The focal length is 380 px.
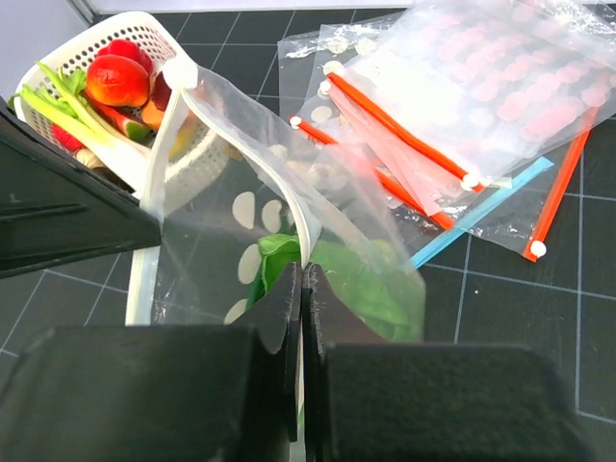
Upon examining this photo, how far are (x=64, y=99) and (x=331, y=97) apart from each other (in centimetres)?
36.7

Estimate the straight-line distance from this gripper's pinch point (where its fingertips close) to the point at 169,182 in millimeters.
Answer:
88

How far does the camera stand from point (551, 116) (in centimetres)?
42.7

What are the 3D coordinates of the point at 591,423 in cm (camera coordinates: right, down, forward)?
(2.3, 1.6, 3.1)

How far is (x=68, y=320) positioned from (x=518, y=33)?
0.677 m

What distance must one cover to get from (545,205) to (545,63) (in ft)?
0.630

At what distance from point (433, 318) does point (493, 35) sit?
37.9 centimetres

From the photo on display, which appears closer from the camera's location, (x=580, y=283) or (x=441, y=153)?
(x=580, y=283)

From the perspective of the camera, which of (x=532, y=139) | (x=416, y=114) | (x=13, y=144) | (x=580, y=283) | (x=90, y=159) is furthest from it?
(x=90, y=159)

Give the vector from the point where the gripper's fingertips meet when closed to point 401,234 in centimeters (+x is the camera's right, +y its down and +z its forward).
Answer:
(10.4, -1.4, 26.5)

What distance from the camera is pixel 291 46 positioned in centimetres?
58.3

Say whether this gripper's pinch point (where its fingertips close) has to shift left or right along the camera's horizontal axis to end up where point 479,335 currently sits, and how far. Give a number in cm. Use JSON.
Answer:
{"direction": "right", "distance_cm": 16.6}

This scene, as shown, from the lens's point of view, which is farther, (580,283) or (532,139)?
(532,139)

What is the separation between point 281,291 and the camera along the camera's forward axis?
0.375 feet

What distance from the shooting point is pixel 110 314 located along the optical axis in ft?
1.500

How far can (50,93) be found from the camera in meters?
0.549

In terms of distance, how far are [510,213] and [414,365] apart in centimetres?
41.9

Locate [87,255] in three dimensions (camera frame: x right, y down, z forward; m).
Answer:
(-0.100, 0.011, 0.168)

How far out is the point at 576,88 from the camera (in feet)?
1.415

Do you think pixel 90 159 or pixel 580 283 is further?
pixel 90 159

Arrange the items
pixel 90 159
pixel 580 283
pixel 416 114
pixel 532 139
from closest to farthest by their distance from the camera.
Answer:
pixel 580 283 < pixel 532 139 < pixel 416 114 < pixel 90 159

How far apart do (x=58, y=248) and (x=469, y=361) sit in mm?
180

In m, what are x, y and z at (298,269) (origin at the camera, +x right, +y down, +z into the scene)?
(-0.004, 0.015, 0.143)

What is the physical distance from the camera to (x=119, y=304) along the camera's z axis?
1.510 ft

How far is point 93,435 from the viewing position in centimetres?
2.9

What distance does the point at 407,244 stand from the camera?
0.409 metres

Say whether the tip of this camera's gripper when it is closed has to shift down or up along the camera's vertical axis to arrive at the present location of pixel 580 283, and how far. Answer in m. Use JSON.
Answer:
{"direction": "down", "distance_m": 0.033}
